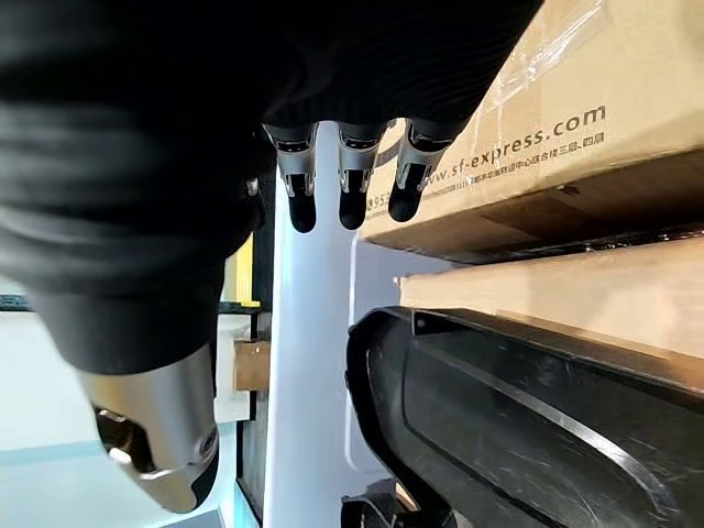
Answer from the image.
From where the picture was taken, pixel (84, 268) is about five centimetres away.
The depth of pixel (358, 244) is thirty-three centimetres.
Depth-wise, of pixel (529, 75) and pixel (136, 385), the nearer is pixel (136, 385).
